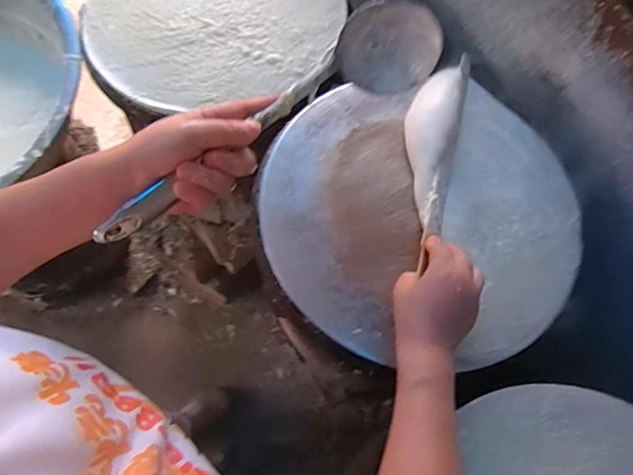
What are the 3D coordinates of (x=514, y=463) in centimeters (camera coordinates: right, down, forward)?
(19.6, 22.4, 50.2)

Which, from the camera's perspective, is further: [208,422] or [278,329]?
[208,422]

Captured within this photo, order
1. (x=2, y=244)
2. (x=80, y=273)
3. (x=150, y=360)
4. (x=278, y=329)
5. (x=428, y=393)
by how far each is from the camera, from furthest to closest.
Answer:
(x=150, y=360), (x=80, y=273), (x=278, y=329), (x=428, y=393), (x=2, y=244)

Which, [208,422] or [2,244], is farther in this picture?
[208,422]

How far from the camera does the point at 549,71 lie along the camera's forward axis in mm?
688

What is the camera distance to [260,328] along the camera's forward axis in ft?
4.594

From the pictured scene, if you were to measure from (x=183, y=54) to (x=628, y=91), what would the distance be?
0.568m

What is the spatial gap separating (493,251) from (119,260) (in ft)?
3.681

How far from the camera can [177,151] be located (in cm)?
35.8

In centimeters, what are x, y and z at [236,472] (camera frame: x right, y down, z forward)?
(-21.1, 61.7, 130.8)

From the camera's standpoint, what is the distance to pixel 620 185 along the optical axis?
0.662 meters

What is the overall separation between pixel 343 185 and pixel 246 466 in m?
1.009

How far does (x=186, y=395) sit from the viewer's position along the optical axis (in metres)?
1.384

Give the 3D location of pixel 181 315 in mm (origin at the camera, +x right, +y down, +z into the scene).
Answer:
(-399, 231, 1445)

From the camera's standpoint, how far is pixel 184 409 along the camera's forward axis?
131.5 centimetres

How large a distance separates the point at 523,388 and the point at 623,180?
32.3cm

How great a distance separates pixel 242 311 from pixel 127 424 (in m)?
1.083

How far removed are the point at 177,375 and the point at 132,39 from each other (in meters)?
1.012

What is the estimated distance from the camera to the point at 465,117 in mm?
616

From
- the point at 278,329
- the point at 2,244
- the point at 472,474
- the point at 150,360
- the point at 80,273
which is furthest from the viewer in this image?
the point at 150,360

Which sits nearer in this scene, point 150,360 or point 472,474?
point 472,474

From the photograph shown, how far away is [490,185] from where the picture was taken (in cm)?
59.6

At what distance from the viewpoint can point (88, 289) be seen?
145.7cm
